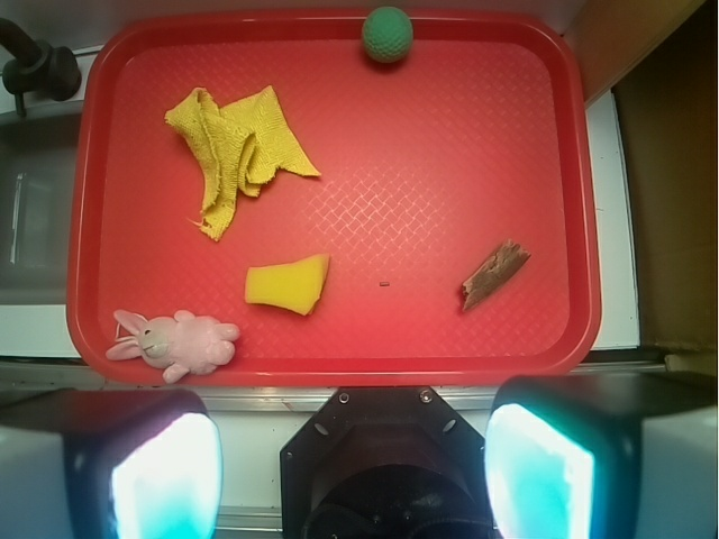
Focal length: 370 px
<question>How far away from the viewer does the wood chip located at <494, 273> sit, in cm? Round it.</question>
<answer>about 27 centimeters</answer>
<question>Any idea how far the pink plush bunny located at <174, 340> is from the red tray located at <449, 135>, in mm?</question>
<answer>about 260 millimeters</answer>
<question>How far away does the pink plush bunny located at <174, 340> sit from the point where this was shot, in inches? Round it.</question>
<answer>about 10 inches</answer>
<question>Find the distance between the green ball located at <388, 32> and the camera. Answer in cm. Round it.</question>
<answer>about 27 centimeters</answer>
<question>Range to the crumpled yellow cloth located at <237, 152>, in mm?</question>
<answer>about 272 millimeters</answer>
